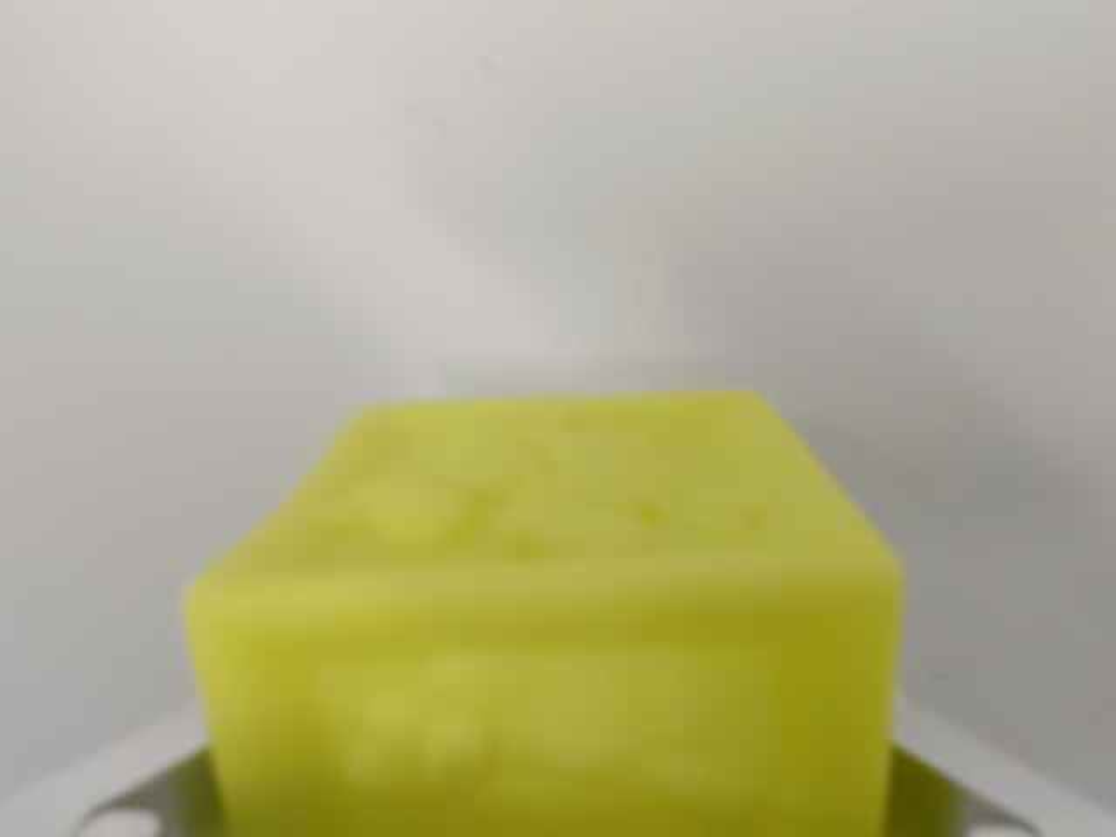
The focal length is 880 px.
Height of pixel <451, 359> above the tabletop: 0.00 metres
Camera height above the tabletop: 0.14 metres
